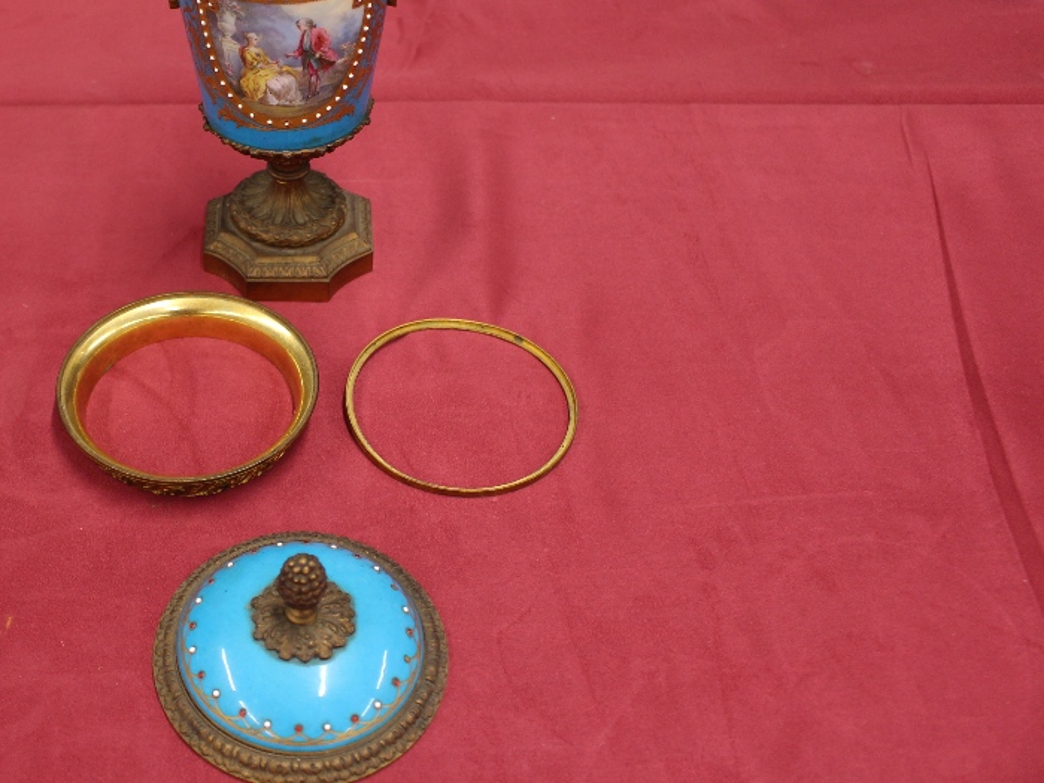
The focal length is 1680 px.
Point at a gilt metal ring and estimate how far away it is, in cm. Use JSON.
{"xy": [187, 325], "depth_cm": 83.1}
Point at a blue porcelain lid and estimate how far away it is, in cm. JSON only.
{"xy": [294, 682], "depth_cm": 67.5}
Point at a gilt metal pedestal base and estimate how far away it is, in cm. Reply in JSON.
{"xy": [288, 261], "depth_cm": 85.7}
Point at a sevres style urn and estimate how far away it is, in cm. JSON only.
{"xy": [285, 39], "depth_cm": 75.5}
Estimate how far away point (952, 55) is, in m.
1.008
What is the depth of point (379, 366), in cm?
82.9
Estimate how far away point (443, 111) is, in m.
0.982
